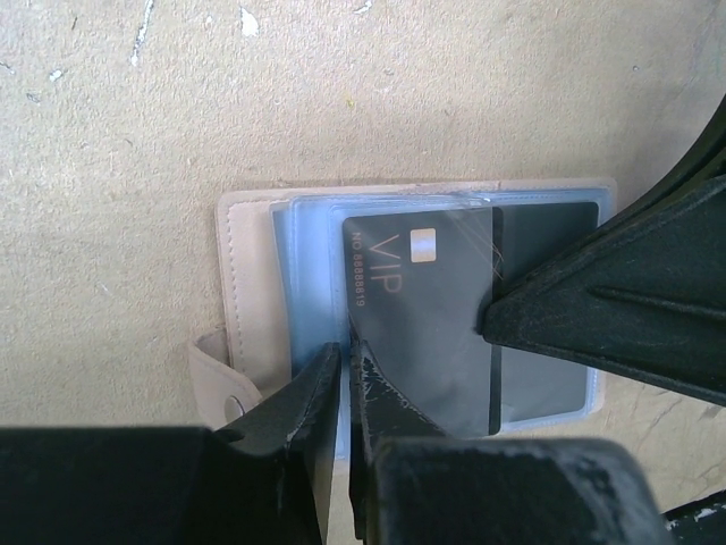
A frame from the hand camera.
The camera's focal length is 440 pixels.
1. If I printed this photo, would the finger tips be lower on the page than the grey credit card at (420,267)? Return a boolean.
true
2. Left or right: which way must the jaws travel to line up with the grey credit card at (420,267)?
right
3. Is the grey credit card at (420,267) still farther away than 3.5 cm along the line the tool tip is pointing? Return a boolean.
false
